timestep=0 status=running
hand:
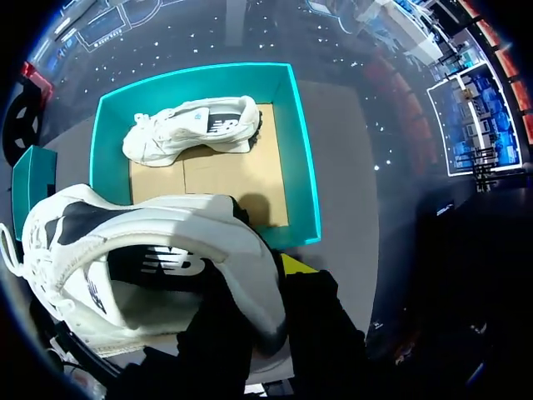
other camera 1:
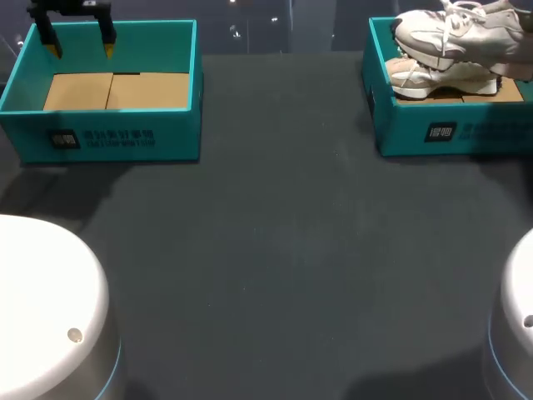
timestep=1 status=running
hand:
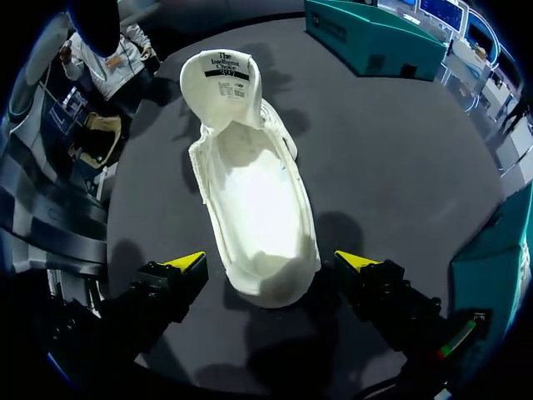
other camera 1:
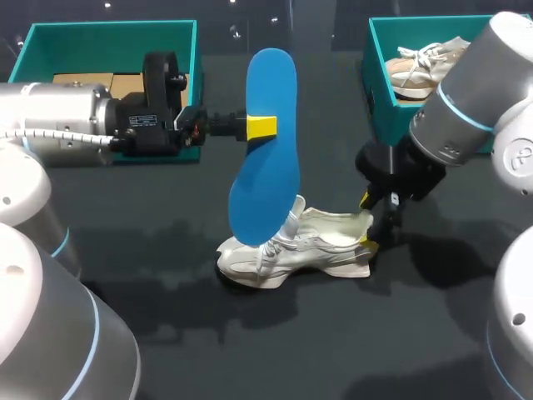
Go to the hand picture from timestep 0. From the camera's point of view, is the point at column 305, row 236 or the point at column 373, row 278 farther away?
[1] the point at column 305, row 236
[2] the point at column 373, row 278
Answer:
[2]
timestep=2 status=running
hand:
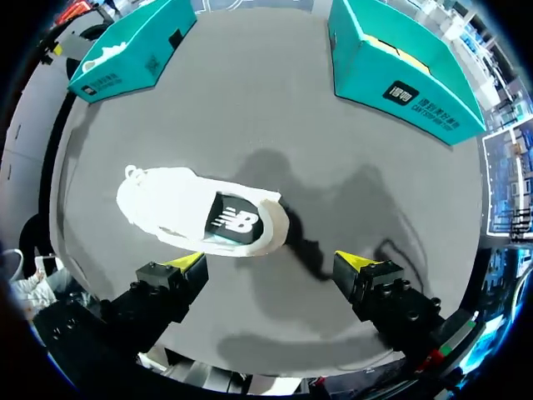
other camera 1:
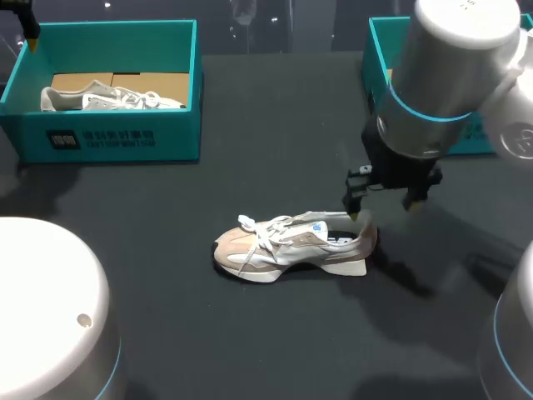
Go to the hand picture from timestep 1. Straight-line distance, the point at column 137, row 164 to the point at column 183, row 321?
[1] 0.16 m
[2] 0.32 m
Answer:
[2]
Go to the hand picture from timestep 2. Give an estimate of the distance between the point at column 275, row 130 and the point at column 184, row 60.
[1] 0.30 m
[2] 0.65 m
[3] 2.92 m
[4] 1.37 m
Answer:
[1]
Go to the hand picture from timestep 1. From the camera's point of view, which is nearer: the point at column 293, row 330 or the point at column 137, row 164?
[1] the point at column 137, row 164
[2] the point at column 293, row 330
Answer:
[2]
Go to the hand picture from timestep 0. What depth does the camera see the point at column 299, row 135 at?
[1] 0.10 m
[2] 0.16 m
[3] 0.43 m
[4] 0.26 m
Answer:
[4]
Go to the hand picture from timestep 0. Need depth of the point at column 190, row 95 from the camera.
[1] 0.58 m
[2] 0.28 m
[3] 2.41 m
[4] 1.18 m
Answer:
[2]
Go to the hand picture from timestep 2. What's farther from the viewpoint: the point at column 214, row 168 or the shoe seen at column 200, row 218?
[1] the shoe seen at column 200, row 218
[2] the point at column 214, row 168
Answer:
[2]
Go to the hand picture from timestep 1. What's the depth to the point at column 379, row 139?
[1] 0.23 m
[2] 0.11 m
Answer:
[1]
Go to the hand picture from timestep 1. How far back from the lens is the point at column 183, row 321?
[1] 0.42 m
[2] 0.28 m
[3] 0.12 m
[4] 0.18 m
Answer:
[4]
